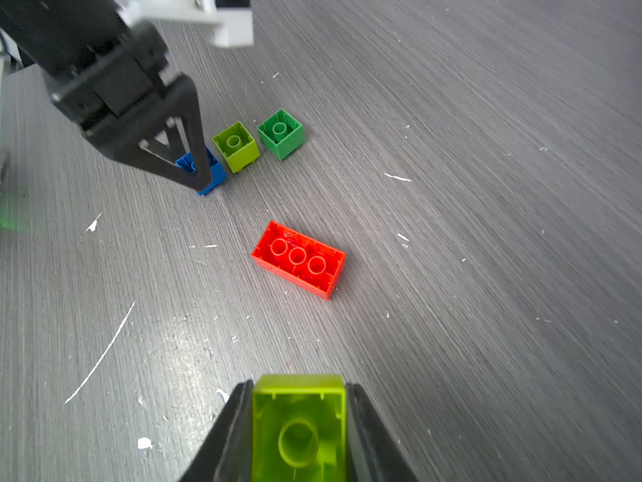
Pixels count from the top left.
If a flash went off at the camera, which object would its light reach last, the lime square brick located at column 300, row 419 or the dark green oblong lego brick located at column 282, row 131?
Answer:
the dark green oblong lego brick
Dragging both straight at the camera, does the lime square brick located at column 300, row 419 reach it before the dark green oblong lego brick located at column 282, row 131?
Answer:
yes
